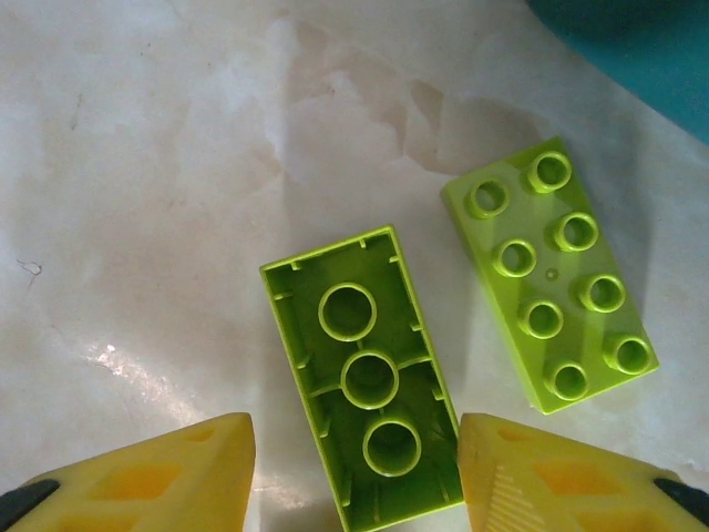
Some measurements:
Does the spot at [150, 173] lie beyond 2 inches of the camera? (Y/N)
Y
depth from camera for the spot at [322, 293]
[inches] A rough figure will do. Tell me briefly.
Somewhere near 4 inches.
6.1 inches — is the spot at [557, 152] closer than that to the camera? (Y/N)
Y
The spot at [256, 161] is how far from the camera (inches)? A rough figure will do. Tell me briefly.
Roughly 5 inches.
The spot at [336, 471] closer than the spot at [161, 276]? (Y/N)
Y
